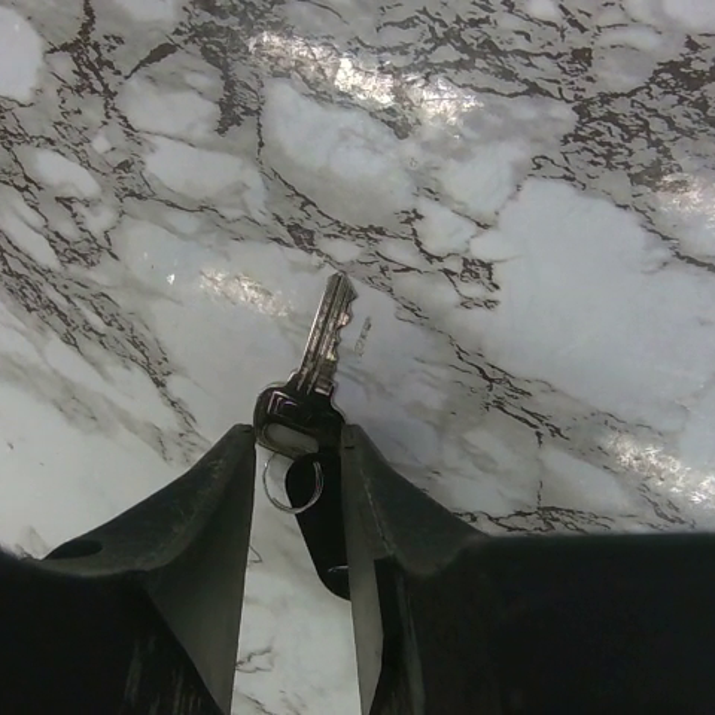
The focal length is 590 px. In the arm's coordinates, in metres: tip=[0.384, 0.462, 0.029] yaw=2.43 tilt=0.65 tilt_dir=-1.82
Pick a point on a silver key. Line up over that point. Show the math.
Silver key: at (297, 420)
Where the gripper would land: (298, 434)
Gap right in the picture: about 0.000 m
Gap up in the picture: about 0.004 m
Picture right, in the arm's axes = (cos(yaw), sin(yaw)) = (cos(2.43), sin(2.43)) = (-0.757, 0.653)
Picture up, in the arm's axes = (-sin(yaw), cos(yaw)) = (-0.653, -0.757)
Move = gap right * picture right + gap up * picture up = 0.000 * (-0.757, 0.653) + 0.004 * (-0.653, -0.757) = (-0.003, -0.003) m
New position = tip + move = (0.384, 0.462) + (-0.003, -0.003) = (0.381, 0.459) m
Length of the move = sqrt((-0.003)^2 + (-0.003)^2) = 0.004 m
Already lined up (within 0.02 m)? 0.004 < 0.02, so yes
